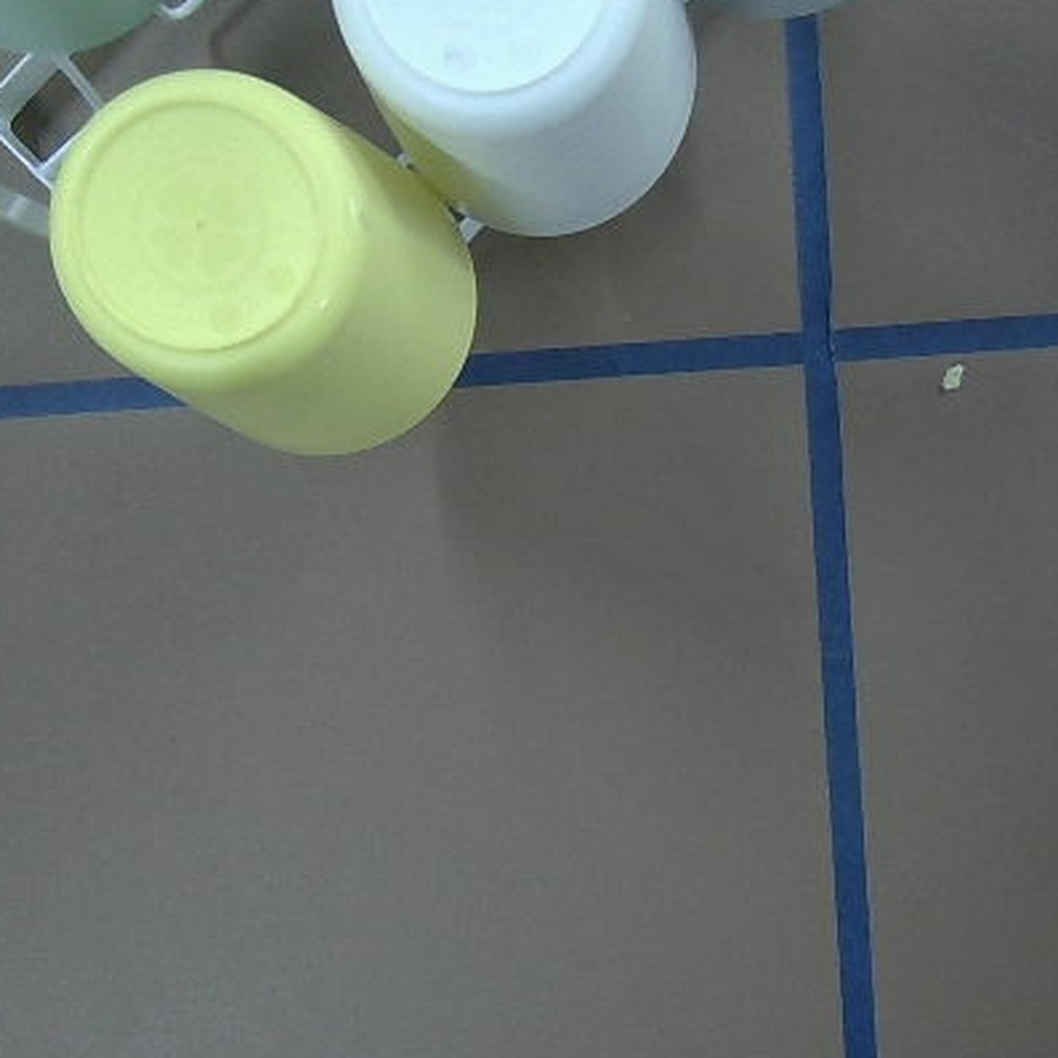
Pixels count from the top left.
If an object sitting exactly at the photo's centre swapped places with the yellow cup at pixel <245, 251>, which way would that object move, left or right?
left
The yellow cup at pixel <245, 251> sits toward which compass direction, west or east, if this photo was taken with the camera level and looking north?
west
